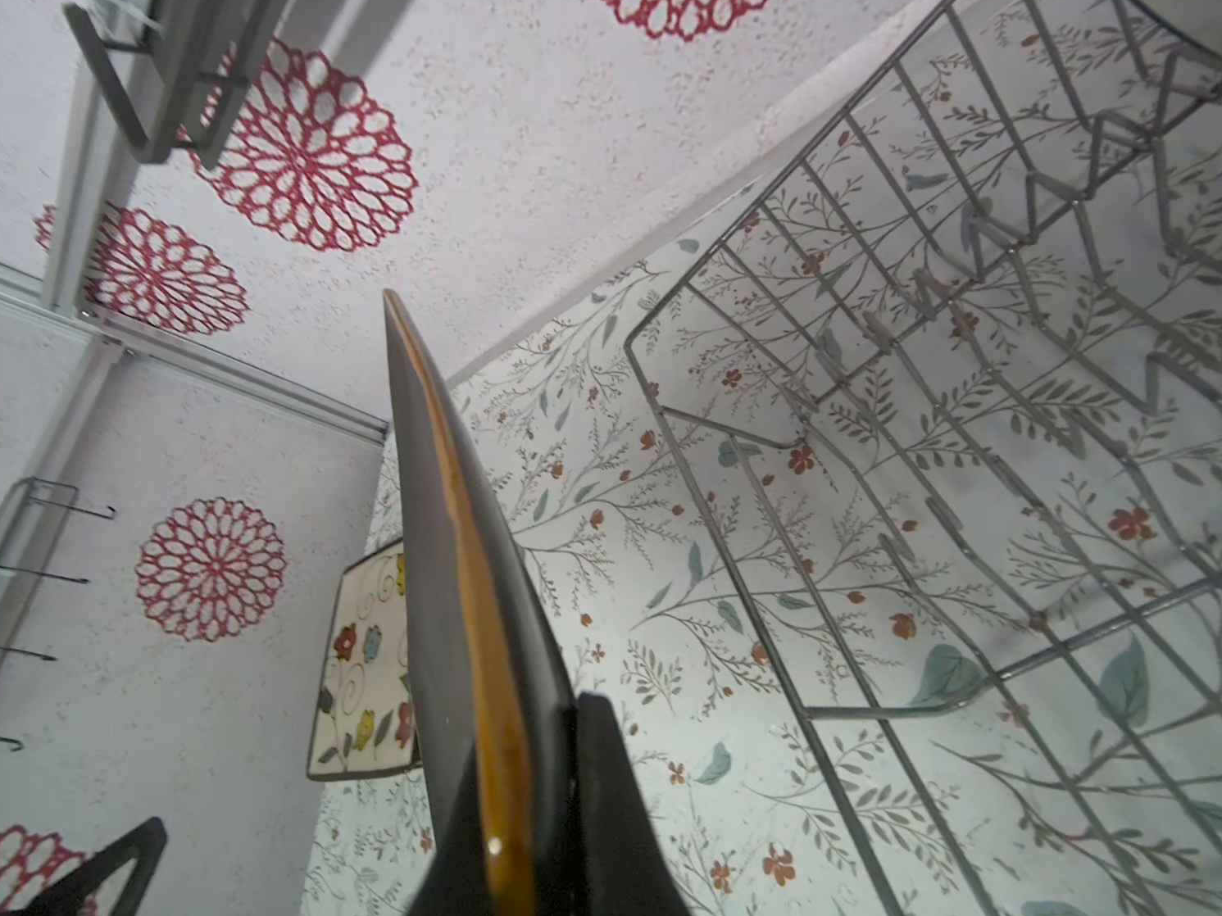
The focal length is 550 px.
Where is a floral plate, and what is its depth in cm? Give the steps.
Position in the image: (364, 677)
Edge pixels: (348, 567), (365, 777)
Apparent size = √((365 − 348)² + (777 − 567)²) = 211 px
Actual size ≈ 23.2 cm
Distance from the camera = focal length × actual size ÷ apparent size = 550 × 23.2 ÷ 211 = 60.5 cm
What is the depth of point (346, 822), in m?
0.584
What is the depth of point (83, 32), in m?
0.364
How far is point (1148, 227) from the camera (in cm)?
25.3
